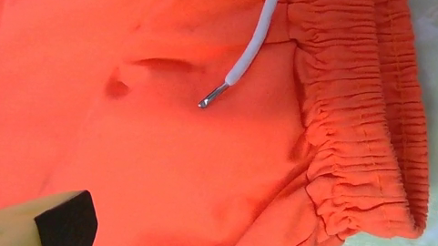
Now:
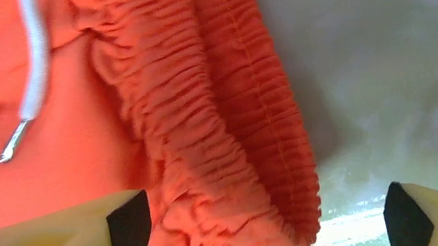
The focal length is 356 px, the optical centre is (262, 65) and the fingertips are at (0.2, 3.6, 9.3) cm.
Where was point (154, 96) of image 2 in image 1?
[337, 101]
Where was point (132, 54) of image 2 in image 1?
[327, 68]
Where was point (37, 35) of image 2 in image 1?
[261, 30]
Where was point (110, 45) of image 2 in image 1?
[311, 56]
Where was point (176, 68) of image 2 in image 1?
[361, 89]
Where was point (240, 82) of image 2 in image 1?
[392, 112]
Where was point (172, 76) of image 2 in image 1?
[357, 93]
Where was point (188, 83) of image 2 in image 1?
[370, 102]
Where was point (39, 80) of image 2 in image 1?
[250, 60]
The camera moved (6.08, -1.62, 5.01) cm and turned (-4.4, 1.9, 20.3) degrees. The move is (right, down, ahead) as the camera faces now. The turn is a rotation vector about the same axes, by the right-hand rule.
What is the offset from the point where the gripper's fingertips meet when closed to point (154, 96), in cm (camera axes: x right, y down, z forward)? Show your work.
Match in image 1: (337, 101)
Lens distortion: small
With the camera's turn undone = (337, 101) rotated by (4.4, -1.9, -20.3) degrees = (328, 48)
Shift in x = 328 − 154 = 174 px
Pixels from centre = 328 − 262 = 66 px
Depth = (focal length × move right − pixels from centre × move ahead) / shift = (356 × 6.08 − 66 × 5.01) / 174 = (2164.48 − 330.66) / 174 = 1833.82 / 174 = 10.5 cm
Right of the camera = (x − centre x) × depth / focal length = (154 − 262) × 10.5 / 356 = -3.2 cm
Down from the camera = (y − centre y) × depth / focal length = (96 − 65) × 10.5 / 356 = 0.9 cm
Offset = (right, down, depth) − fingertips = (-3.2, 0.9, 10.5) − (0.2, 3.6, 9.3) = (-3.4, -2.7, 1.2) cm
Would closing now pinch that exact spot? no
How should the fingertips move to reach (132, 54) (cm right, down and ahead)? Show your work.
Match in image 1: (327, 68)
Lens distortion: small
With the camera's turn undone = (327, 68) rotated by (4.4, -1.9, -20.3) degrees = (308, 21)
Shift in x = 308 − 132 = 176 px
Pixels from centre = 308 − 262 = 46 px
Depth = (focal length × move right − pixels from centre × move ahead) / shift = (356 × 6.08 − 46 × 5.01) / 176 = (2164.48 − 230.46) / 176 = 1934.02 / 176 = 11.0 cm
Right of the camera = (x − centre x) × depth / focal length = (132 − 262) × 11.0 / 356 = -4.0 cm
Down from the camera = (y − centre y) × depth / focal length = (54 − 65) × 11.0 / 356 = -0.3 cm
Offset = (right, down, depth) − fingertips = (-4.0, -0.3, 11.0) − (0.2, 3.6, 9.3) = (-4.2, -3.9, 1.7) cm
Would closing now pinch that exact spot? no
